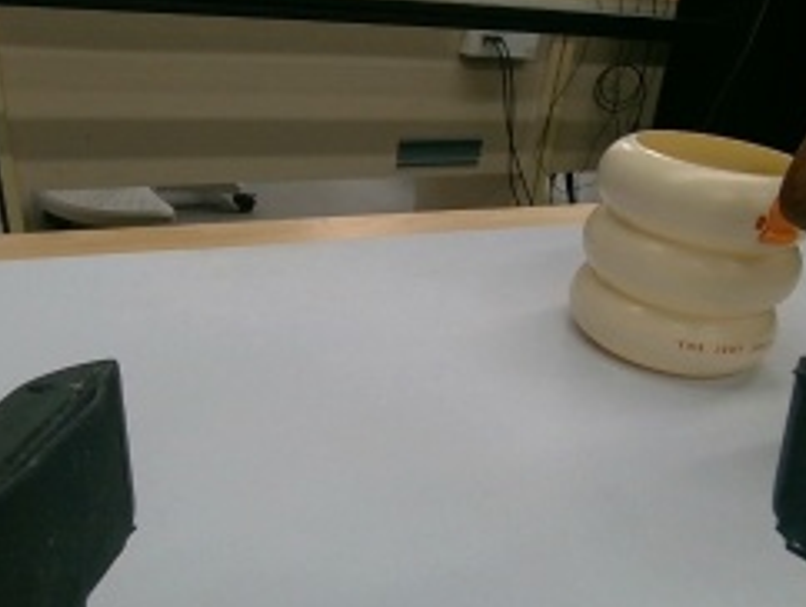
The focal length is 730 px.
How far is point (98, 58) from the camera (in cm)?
127.6
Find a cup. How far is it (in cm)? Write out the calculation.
Position in the image: (681, 255)
Opposite edges: (583, 231), (798, 277)
Span in pixels = sqrt((798 - 583)^2 + (277 - 231)^2) = 220 px
Physical span ≈ 9.8 cm
Distance from the camera = focal length * physical span / span in pixels = 730 * 9.8 / 220 = 32.5 cm
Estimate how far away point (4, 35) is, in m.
1.199
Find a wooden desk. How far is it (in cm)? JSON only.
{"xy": [301, 98], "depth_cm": 145.6}
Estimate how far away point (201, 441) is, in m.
0.272
